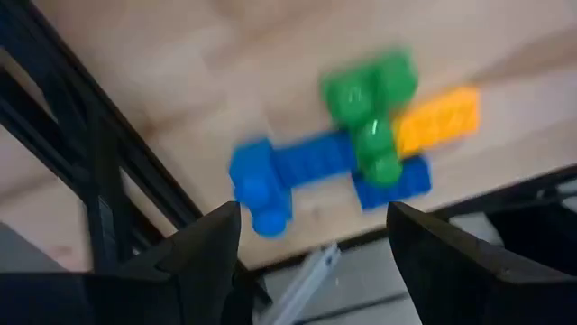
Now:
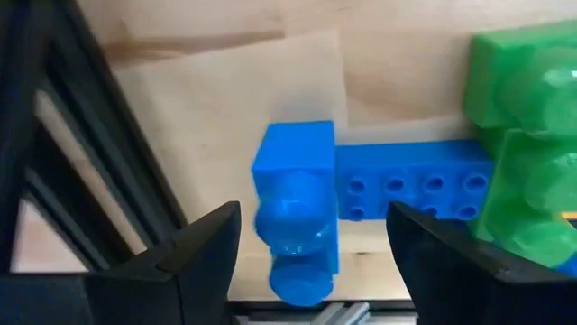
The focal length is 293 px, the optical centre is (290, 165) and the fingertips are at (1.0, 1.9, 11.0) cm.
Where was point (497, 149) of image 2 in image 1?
[348, 132]
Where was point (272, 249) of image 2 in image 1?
[250, 209]
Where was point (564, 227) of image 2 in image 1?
[389, 159]
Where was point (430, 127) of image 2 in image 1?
[319, 127]
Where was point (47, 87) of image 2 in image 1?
[121, 163]
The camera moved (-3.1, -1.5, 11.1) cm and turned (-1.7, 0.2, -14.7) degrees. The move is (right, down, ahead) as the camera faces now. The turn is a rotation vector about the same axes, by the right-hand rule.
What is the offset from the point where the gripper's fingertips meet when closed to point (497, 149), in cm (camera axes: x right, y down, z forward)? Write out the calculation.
Same point in image 1: (348, 132)
Lens distortion: small
Without the rotation = (348, 132) rotated by (1.7, -0.2, 14.7) degrees = (355, 139)
Parallax in x = 355 − 497 = -142 px
Pixels from centre = 355 − 290 = 65 px
Depth = (focal length × move right − pixels from centre × move ahead) ÷ parallax = (293 × (-3.1) − 65 × 11.1) ÷ (-142) = (-908.3 − 721.5) ÷ (-142) = -1629.8 ÷ (-142) = 11.5 cm
Right of the camera = (x − centre x) × depth ÷ focal length = (497 − 290) × 11.5 ÷ 293 = 8.1 cm
Down from the camera = (y − centre y) × depth ÷ focal length = (149 − 165) × 11.5 ÷ 293 = -0.6 cm
From the fingertips = (right, down, depth) − fingertips = (8.1, -0.6, 11.5) − (1.0, 1.9, 11.0) = (7.1, -2.5, 0.5) cm
If I closed now, would that point be between the fingertips? no
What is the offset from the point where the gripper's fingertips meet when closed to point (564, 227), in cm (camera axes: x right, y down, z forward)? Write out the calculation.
Same point in image 1: (389, 159)
Lens distortion: small
Without the rotation = (389, 159) rotated by (1.7, -0.2, 14.7) degrees = (387, 176)
Parallax in x = 387 − 564 = -177 px
Pixels from centre = 387 − 290 = 97 px
Depth = (focal length × move right − pixels from centre × move ahead) ÷ parallax = (293 × (-3.1) − 97 × 11.1) ÷ (-177) = (-908.3 − 1076.7) ÷ (-177) = -1985 ÷ (-177) = 11.2 cm
Right of the camera = (x − centre x) × depth ÷ focal length = (564 − 290) × 11.2 ÷ 293 = 10.5 cm
Down from the camera = (y − centre y) × depth ÷ focal length = (227 − 165) × 11.2 ÷ 293 = 2.4 cm
From the fingertips = (right, down, depth) − fingertips = (10.5, 2.4, 11.2) − (1.0, 1.9, 11.0) = (9.5, 0.5, 0.2) cm
If I closed now, would that point be between the fingertips? no
